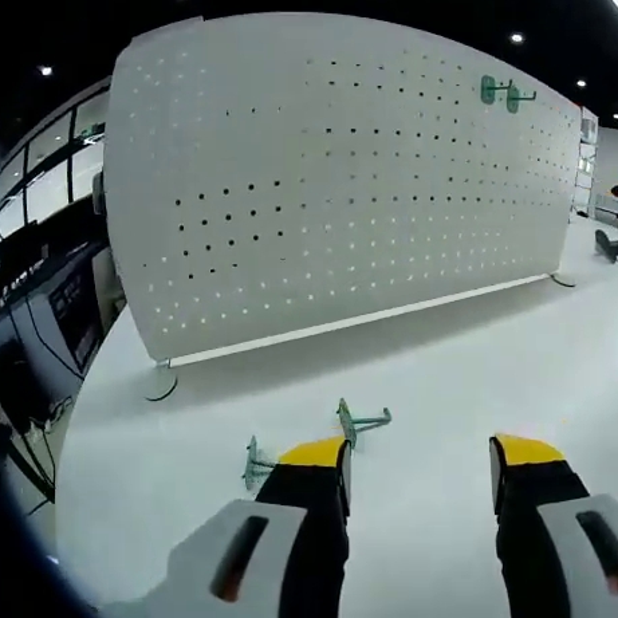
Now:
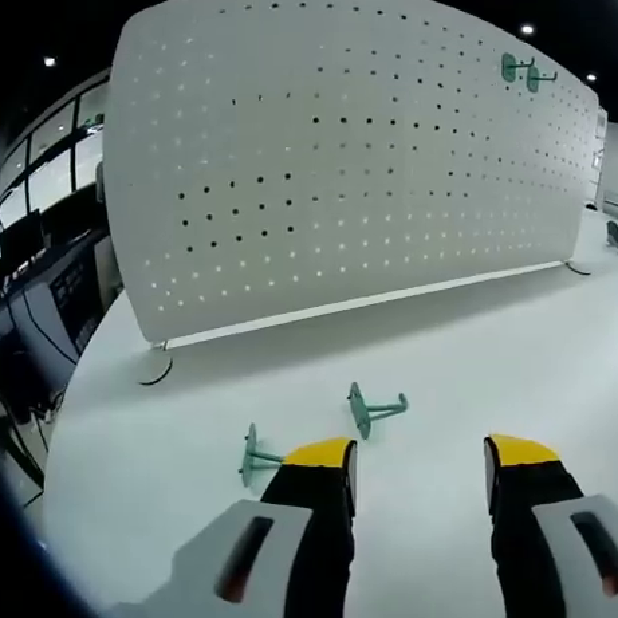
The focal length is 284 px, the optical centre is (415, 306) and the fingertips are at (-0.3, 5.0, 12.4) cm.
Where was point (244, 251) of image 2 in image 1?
[242, 276]
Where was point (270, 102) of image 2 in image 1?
[263, 116]
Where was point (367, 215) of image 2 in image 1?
[356, 240]
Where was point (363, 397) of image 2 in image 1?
[350, 411]
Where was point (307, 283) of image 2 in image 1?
[301, 305]
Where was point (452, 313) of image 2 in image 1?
[439, 329]
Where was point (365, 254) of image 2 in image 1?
[353, 277]
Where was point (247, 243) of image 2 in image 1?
[245, 268]
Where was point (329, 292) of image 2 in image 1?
[322, 313]
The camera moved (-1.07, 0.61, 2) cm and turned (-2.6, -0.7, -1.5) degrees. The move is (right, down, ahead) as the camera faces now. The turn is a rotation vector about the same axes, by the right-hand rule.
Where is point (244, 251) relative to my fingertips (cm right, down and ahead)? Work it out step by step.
Same point in image 1: (242, 276)
Lens distortion: too large to triangulate
Depth by eye ≈ 23.0 cm
Right of the camera ≈ -16.2 cm
Down from the camera ≈ -5.3 cm
From the fingertips = (right, down, depth) - fingertips = (-16.2, -5.3, 23.0) - (-0.3, 5.0, 12.4) = (-15.9, -10.3, 10.6) cm
Is that point where the fingertips would close? no
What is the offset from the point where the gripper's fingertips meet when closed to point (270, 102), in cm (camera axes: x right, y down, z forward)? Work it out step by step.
Same point in image 1: (263, 116)
Lens distortion: too large to triangulate
Depth by eye ≈ 17.3 cm
Right of the camera ≈ -12.6 cm
Down from the camera ≈ -17.6 cm
From the fingertips = (right, down, depth) - fingertips = (-12.6, -17.6, 17.3) - (-0.3, 5.0, 12.4) = (-12.3, -22.6, 4.9) cm
Is that point where the fingertips would close? no
